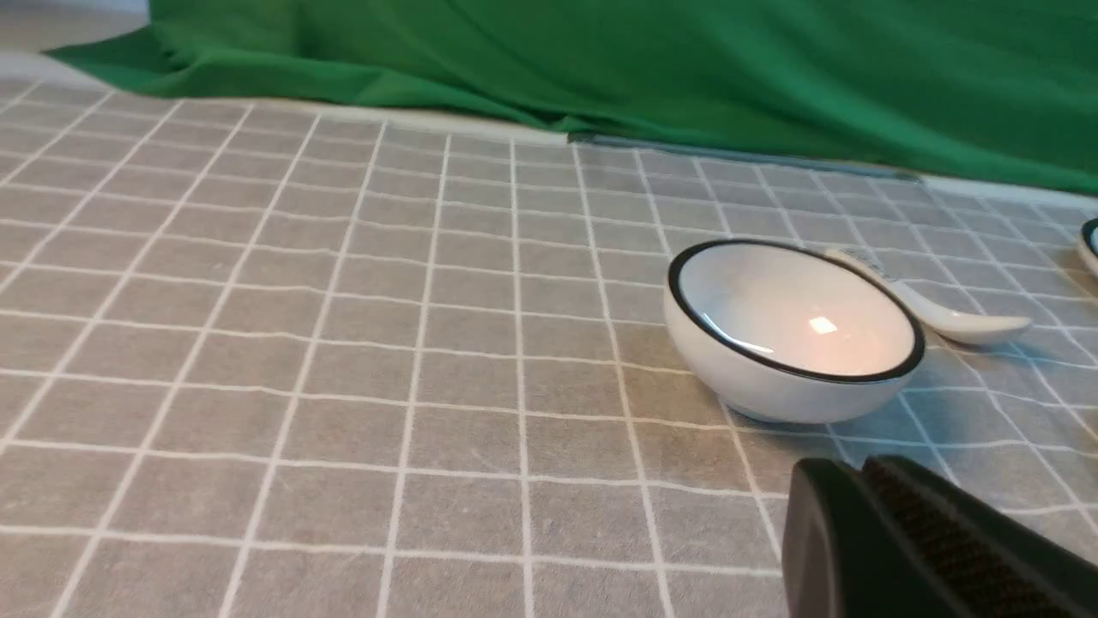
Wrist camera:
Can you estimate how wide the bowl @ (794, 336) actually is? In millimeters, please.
approximately 108 mm
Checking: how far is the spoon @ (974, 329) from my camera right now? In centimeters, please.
approximately 42.7 cm
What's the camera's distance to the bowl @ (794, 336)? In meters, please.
approximately 0.384 m
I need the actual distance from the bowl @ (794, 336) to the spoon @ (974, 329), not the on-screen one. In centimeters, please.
approximately 11.9 cm
